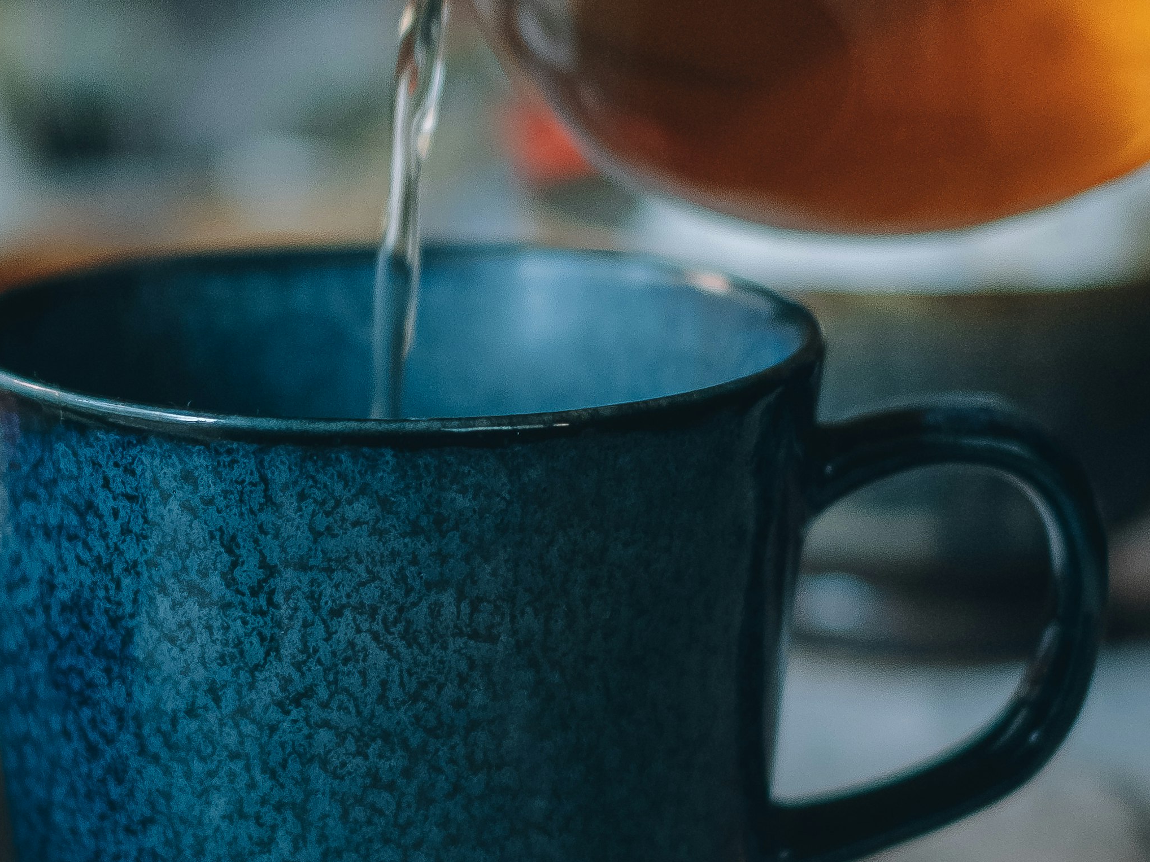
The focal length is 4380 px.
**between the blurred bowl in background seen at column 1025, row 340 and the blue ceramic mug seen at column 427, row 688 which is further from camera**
the blurred bowl in background

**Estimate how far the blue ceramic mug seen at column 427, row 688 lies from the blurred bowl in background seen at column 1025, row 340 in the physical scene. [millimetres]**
roughly 175 mm

